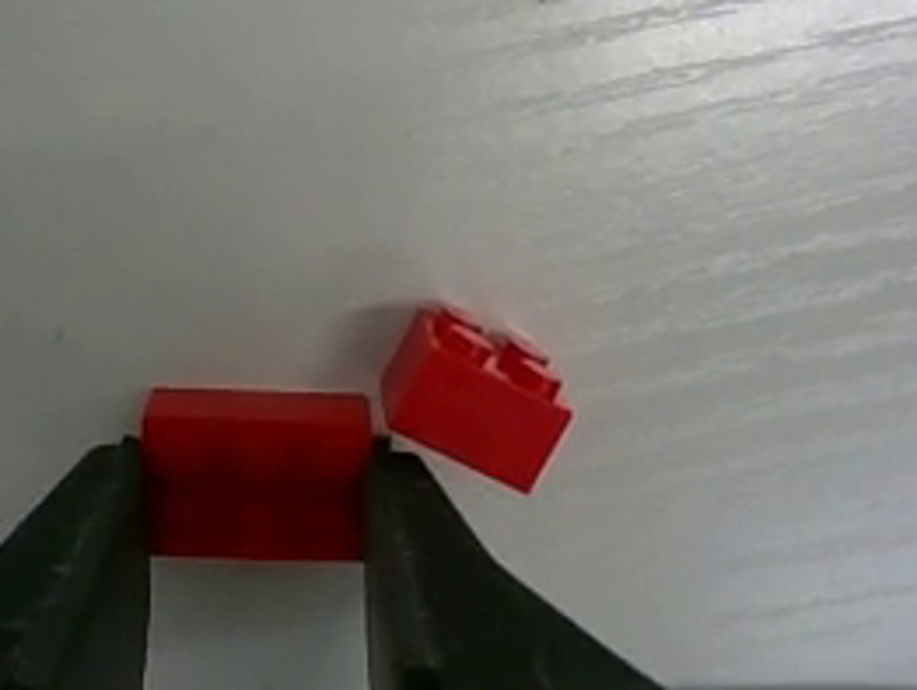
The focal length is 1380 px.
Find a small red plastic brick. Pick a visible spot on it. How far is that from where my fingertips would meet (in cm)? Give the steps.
Where the fingertips would meet: at (259, 480), depth ≈ 14.9 cm
Small red plastic brick: at (474, 394), depth ≈ 13.4 cm
Forward = object depth − fingertip depth = 13.4 − 14.9 = -1.5 cm
Right of the fingertips ≈ 2.2 cm
Down from the fingertips ≈ -1.0 cm
Distance = √(forward² + right² + down²) = √((-1.5)² + 2.2² + (-1.0)²) = 2.8 cm
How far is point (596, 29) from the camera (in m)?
0.14
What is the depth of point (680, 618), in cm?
15.3
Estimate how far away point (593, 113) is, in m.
0.14
